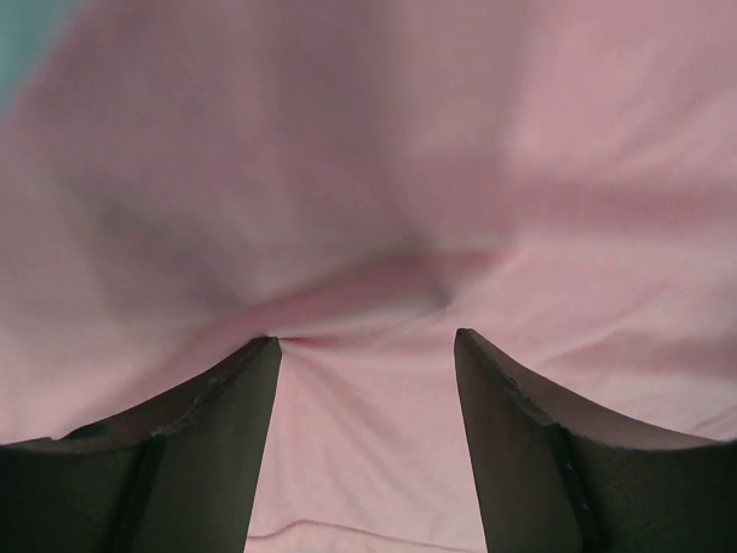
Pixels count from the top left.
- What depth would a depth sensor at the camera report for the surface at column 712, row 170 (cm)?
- I'd estimate 13.6 centimetres.
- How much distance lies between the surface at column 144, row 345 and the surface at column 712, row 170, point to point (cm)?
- I'd say 17.4 centimetres.
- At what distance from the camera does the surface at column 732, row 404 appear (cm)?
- It's 25.5 centimetres away.
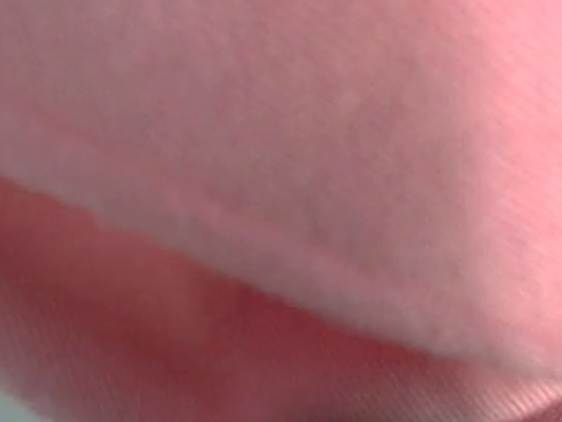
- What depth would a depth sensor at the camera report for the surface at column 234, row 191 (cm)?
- I'd estimate 6.7 centimetres.
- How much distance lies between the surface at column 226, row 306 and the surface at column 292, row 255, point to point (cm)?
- I'd say 1.7 centimetres.
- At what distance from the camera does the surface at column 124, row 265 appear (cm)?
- It's 8.3 centimetres away.
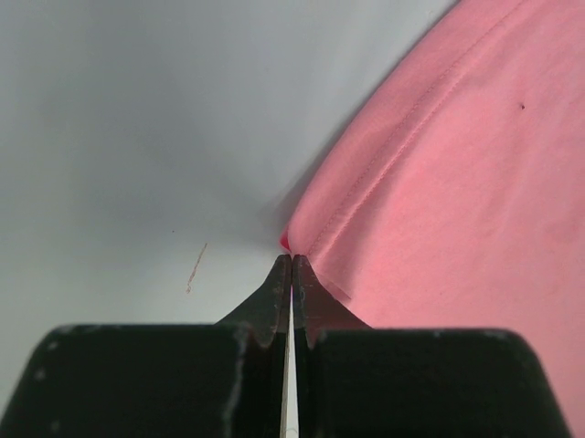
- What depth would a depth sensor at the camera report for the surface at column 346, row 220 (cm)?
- I'd estimate 16.2 centimetres.
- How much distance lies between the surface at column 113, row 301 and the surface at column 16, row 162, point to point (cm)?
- I'd say 6.3 centimetres.
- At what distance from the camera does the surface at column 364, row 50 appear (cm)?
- It's 13.6 centimetres away.
